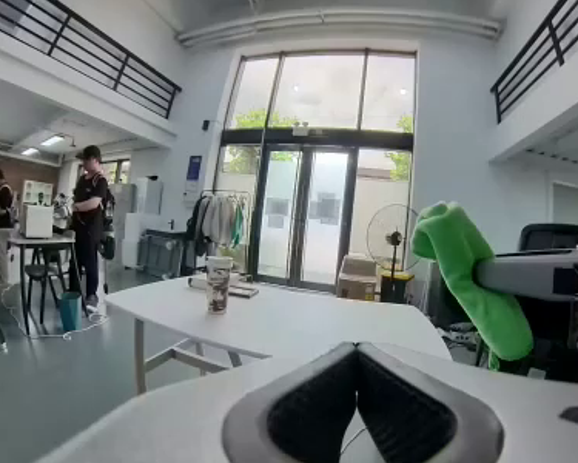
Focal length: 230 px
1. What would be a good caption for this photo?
A robot gripper faces white tables in a bright, high-ceilinged workspace with tall windows.
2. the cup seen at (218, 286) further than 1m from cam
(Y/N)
N
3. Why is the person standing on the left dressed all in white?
The person standing on the left is actually wearing mostly dark clothes, including a dark cap.
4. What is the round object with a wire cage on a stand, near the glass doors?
It is an electric fan.
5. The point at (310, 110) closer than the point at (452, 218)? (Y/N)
N
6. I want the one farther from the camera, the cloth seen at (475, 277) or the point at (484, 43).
the point at (484, 43)
